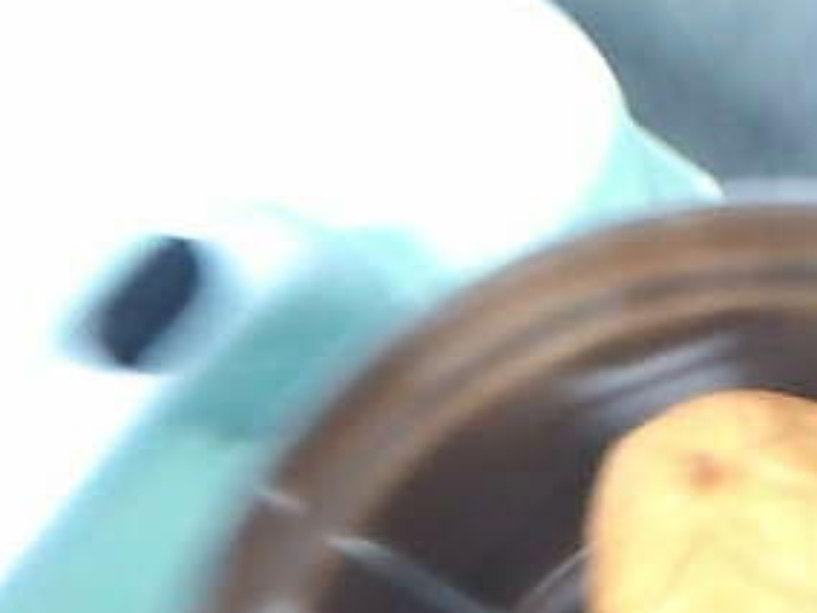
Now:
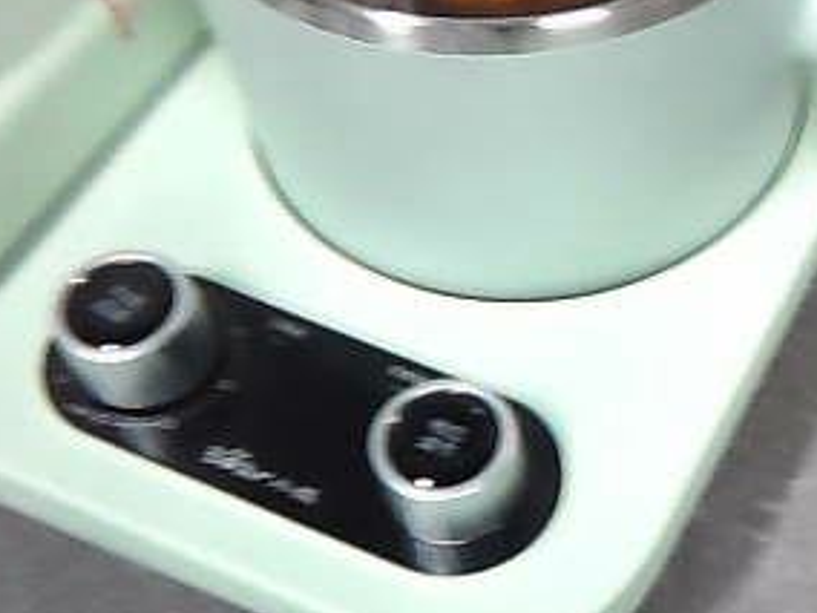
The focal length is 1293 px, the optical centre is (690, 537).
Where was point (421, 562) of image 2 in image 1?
out of view
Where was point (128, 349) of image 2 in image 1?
out of view
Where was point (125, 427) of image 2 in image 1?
out of view
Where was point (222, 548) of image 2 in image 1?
out of view
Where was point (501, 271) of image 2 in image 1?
out of view
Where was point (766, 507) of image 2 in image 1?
out of view
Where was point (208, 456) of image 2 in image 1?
out of view
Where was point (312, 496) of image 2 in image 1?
out of view
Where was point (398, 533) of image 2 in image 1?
out of view
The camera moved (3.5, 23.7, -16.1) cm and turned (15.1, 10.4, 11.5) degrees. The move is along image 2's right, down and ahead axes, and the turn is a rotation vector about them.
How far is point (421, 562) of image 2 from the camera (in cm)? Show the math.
Same point in image 1: out of view, so can't triangulate
Estimated depth: about 29.5 cm
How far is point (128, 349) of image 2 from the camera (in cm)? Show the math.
Same point in image 1: out of view, so can't triangulate
Estimated depth: about 29.8 cm
